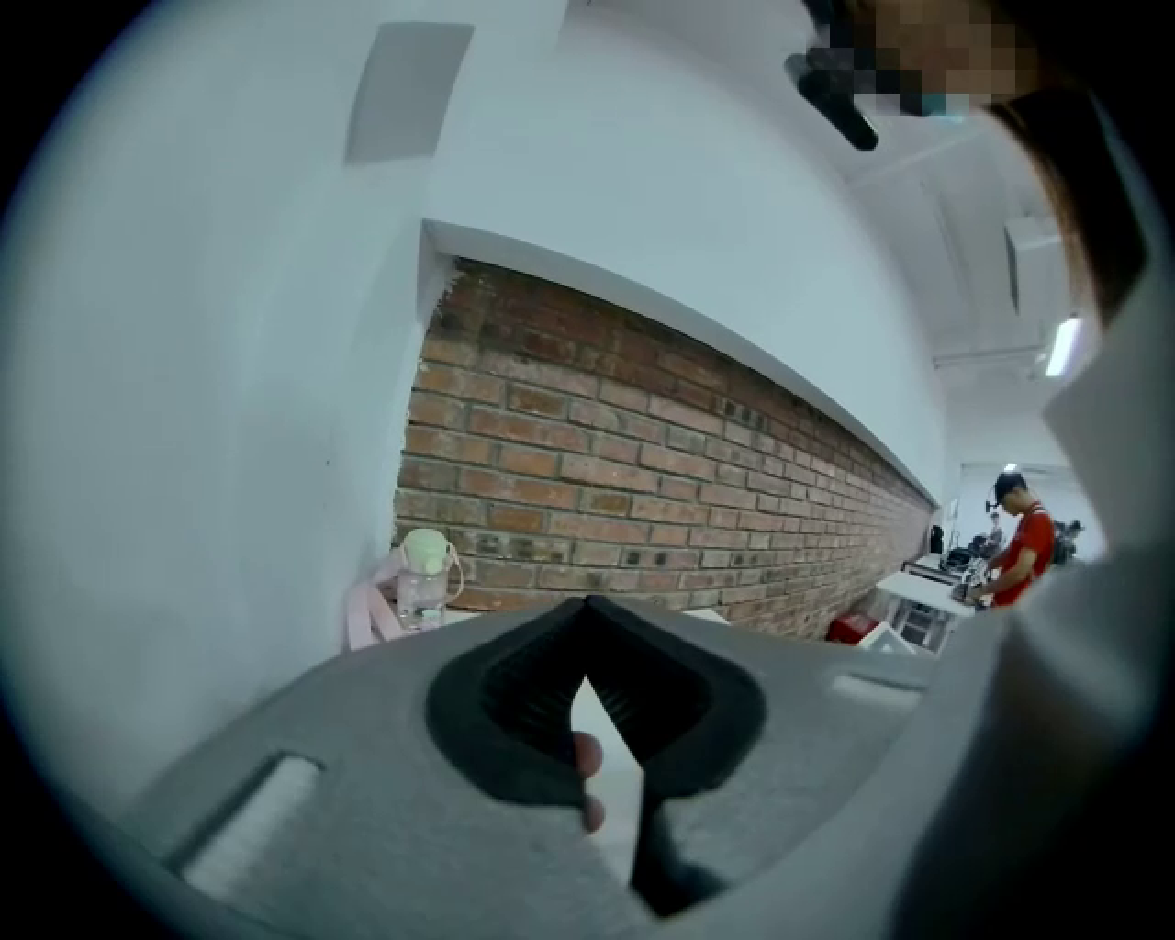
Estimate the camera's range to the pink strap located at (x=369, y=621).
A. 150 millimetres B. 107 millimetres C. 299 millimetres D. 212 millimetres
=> C
